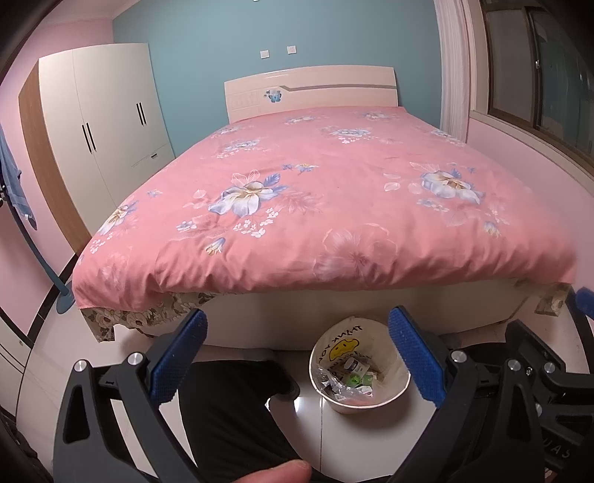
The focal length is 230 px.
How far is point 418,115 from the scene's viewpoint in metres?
1.912

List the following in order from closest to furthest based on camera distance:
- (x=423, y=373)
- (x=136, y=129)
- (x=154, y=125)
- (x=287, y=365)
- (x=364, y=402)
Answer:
1. (x=423, y=373)
2. (x=364, y=402)
3. (x=287, y=365)
4. (x=136, y=129)
5. (x=154, y=125)

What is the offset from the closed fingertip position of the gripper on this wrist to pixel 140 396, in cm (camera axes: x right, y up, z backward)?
(-5.0, -1.2, 8.4)

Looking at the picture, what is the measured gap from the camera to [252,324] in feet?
2.164

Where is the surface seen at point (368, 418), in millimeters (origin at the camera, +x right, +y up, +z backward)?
(225, -559, -558)

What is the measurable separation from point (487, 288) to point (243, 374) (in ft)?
2.345

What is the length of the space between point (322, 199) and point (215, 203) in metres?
0.308

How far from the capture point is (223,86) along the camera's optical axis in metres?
1.876

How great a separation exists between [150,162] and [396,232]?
2.571 m

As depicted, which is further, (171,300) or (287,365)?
(287,365)

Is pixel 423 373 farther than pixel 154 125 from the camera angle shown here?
No

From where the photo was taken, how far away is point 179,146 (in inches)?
92.38

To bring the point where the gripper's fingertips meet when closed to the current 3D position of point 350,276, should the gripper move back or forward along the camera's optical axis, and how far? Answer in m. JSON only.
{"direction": "forward", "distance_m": 0.260}

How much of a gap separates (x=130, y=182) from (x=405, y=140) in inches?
90.32

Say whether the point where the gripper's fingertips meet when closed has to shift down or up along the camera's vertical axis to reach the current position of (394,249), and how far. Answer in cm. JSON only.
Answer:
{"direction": "up", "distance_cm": 3.1}

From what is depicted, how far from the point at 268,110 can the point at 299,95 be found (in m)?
0.360

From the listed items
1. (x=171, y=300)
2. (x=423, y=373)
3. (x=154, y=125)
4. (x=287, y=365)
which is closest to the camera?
(x=423, y=373)

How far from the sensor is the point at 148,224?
57.9 centimetres

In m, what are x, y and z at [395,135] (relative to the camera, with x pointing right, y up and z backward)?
(0.496, 0.569, -0.992)

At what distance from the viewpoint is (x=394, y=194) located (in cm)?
52.9

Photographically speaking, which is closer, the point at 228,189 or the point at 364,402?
the point at 364,402

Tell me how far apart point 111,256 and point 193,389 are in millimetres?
450

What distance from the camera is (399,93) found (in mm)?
1805

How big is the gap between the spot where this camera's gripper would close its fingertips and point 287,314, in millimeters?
497

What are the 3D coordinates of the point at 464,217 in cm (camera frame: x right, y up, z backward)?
(36.1, 6.3, -39.9)

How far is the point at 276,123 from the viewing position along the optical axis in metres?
1.574

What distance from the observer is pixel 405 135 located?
1.009 meters
